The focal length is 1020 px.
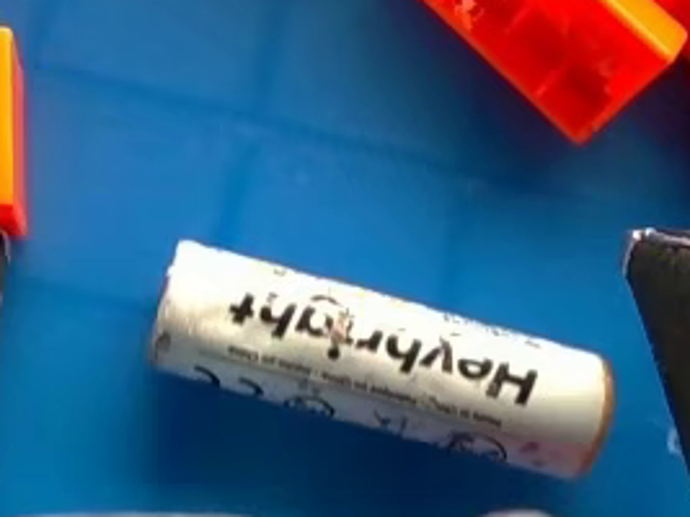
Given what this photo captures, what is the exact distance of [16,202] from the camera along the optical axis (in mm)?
104

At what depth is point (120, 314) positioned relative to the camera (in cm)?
11.4

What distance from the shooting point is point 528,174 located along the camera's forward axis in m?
0.130

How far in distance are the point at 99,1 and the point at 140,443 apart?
0.053m

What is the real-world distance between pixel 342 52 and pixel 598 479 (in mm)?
60

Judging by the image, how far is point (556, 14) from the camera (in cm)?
12.1

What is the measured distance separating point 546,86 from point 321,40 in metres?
0.028

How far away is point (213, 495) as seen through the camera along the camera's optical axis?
113 millimetres

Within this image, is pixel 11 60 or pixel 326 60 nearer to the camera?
pixel 11 60

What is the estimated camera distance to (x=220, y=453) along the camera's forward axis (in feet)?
0.376

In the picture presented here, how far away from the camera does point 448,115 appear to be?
0.129 m

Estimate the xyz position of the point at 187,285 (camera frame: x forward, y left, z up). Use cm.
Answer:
(10.5, 1.7, -0.3)

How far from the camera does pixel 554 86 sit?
12.5 centimetres

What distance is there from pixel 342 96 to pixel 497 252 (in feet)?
0.089

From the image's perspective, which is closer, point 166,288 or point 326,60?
point 166,288

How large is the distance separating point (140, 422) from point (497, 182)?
2.08 inches

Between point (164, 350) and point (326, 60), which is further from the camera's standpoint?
point (326, 60)

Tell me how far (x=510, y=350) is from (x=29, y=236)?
55 mm

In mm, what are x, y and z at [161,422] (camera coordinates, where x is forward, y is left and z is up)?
(113, 21, -18)

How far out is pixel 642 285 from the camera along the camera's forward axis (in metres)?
0.112

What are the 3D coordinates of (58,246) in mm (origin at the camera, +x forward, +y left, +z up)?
(114, 33, 1)
